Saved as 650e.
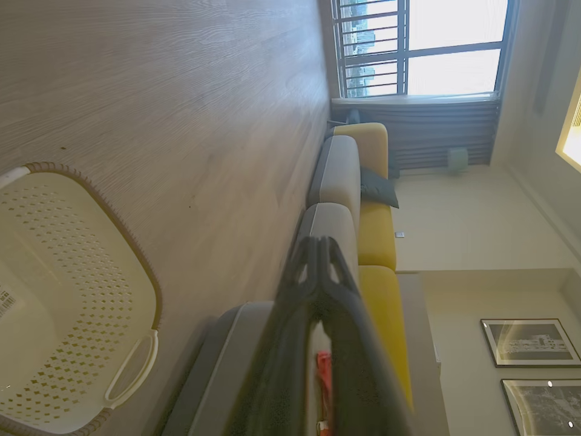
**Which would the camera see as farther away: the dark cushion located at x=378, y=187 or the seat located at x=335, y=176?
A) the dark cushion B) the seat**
A)

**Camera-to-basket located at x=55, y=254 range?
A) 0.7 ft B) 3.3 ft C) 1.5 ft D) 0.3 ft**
C)

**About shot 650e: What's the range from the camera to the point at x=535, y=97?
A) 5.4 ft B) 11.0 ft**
B)

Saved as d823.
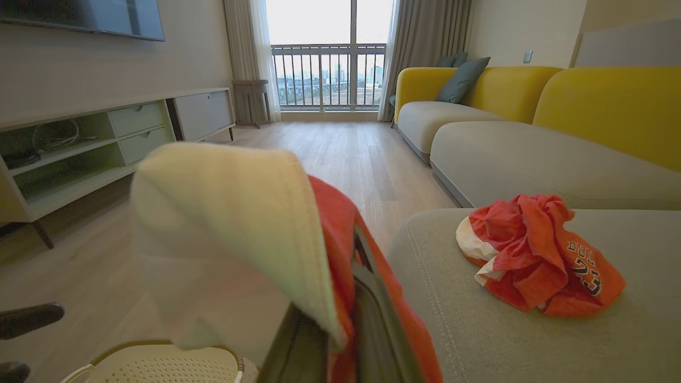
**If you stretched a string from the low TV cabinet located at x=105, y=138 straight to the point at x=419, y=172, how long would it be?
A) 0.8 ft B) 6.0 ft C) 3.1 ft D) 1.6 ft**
B)

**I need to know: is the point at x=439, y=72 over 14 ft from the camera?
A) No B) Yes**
A)

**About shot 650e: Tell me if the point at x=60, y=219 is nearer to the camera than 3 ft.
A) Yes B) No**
A)

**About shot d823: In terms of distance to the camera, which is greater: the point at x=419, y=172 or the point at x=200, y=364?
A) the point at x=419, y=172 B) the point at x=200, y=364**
A)

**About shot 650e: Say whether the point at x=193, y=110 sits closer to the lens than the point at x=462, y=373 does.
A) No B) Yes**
B)

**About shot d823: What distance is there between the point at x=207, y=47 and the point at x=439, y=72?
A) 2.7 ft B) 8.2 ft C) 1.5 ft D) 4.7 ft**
B)

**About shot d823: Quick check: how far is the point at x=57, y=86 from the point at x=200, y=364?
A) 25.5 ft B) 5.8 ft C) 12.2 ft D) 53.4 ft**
B)

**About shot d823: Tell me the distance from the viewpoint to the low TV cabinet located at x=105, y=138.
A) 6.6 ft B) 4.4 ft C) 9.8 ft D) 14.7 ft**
B)

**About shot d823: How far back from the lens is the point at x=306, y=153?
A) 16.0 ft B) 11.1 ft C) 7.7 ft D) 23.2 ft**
C)

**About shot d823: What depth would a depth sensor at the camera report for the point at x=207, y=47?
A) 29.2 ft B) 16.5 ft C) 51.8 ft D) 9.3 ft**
D)

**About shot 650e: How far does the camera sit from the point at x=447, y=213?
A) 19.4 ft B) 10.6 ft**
B)

